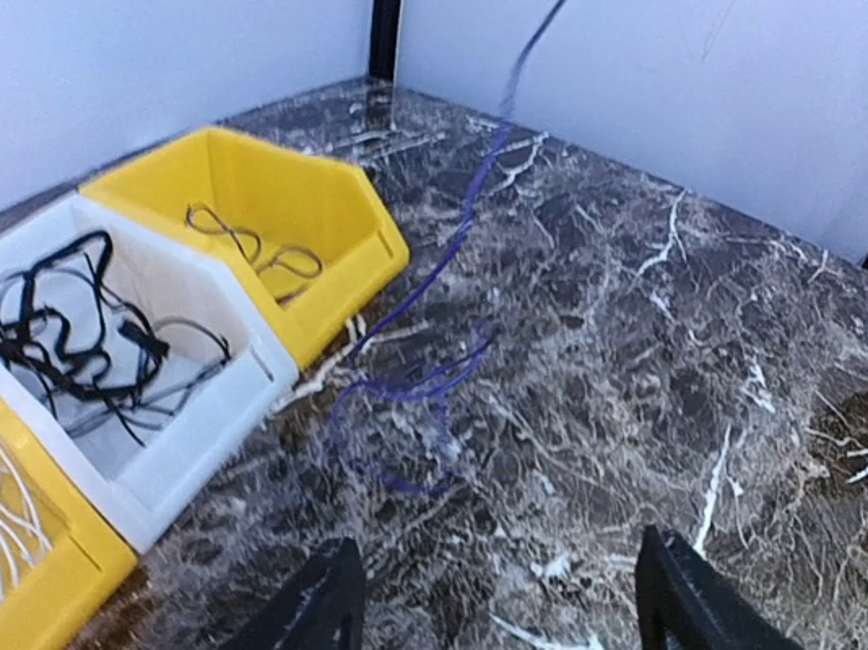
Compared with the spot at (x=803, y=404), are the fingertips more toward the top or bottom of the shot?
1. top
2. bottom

2

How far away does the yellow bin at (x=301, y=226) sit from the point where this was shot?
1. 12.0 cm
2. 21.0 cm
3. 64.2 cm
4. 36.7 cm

4

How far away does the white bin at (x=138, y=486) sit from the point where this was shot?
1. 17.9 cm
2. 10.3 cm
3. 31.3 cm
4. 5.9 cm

1

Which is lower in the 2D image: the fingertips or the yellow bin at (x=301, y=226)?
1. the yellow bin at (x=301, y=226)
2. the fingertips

2

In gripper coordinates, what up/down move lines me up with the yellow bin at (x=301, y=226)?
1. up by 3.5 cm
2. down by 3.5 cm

2

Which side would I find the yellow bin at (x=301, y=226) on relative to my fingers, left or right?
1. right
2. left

2

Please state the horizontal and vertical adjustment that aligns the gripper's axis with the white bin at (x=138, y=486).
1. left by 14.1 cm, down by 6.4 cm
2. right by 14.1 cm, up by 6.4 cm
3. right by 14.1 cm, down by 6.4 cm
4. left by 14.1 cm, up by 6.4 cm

1

